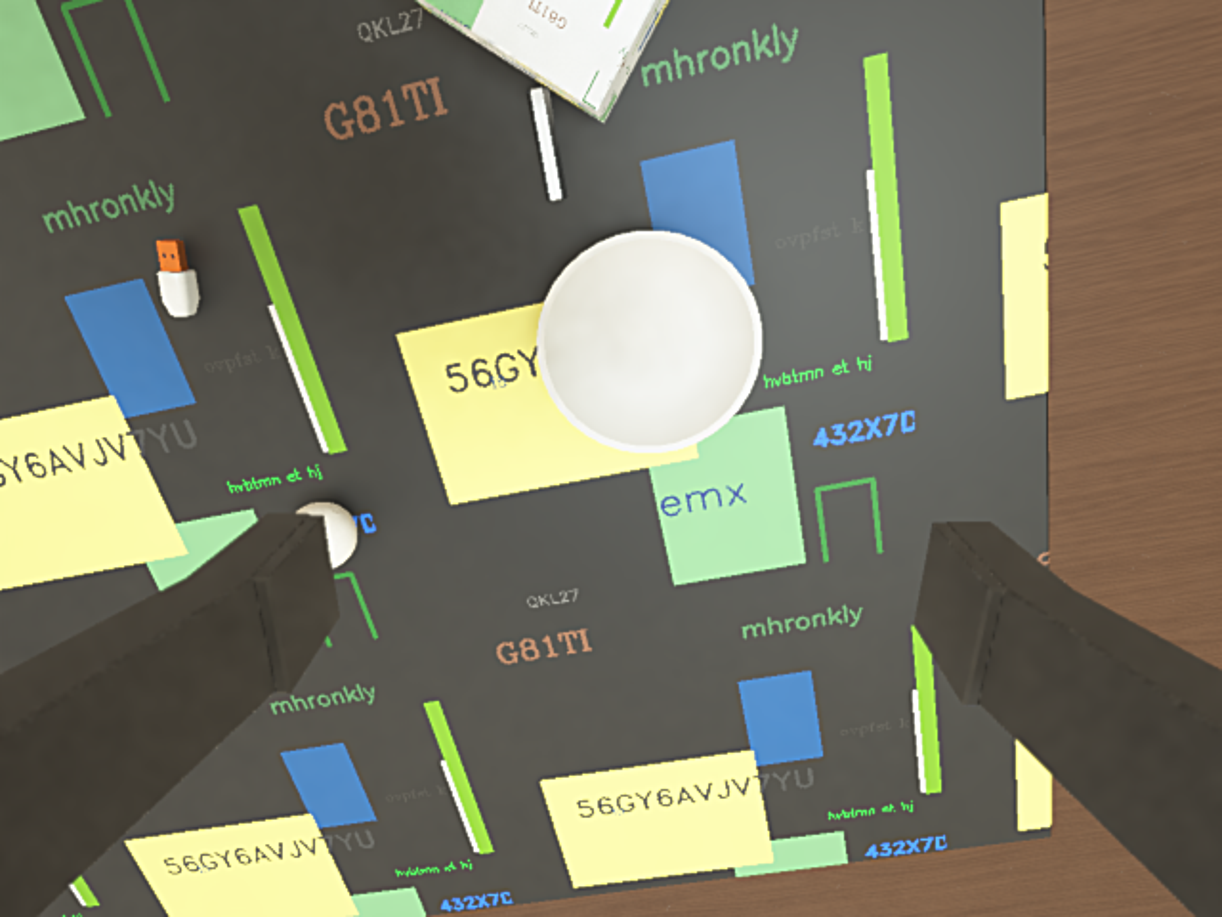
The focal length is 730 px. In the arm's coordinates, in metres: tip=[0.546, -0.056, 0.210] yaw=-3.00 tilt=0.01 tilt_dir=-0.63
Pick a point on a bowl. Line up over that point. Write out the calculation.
Bowl: pixel (650, 341)
Going straight down, the gripper lands at: (632, 338)
Gap right in the picture ~ 0.008 m
Gap up in the picture ~ -0.001 m
Picture right, in the arm's axes = (cos(yaw), sin(yaw)) = (cos(-3.00), sin(-3.00)) = (-0.990, -0.141)
Picture up, in the arm's axes = (-sin(yaw), cos(yaw)) = (0.141, -0.990)
Move = gap right * picture right + gap up * picture up = 0.008 * (-0.990, -0.141) + (-0.001) * (0.141, -0.990) = (-0.008, 0.000) m
Target = tip + move = (0.546, -0.056) + (-0.008, 0.000) = (0.538, -0.056) m
Distance to move = sqrt((-0.008)**2 + 0.000**2) = 0.008 m
Lined up before the move (within 0.02 m)? 0.008 < 0.02, so yes
